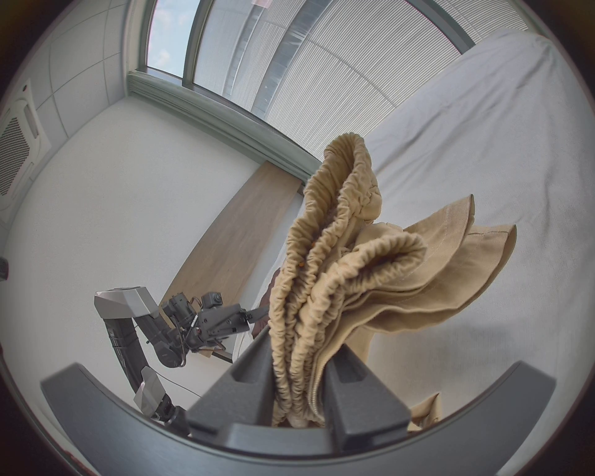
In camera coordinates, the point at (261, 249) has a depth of 107.8 centimeters.
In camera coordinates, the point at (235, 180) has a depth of 123.9 centimeters.
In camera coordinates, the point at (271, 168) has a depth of 136.1 centimeters.
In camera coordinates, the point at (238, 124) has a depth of 109.1 centimeters.
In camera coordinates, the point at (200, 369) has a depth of 68.6 centimeters.
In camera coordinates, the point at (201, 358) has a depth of 71.1 centimeters.
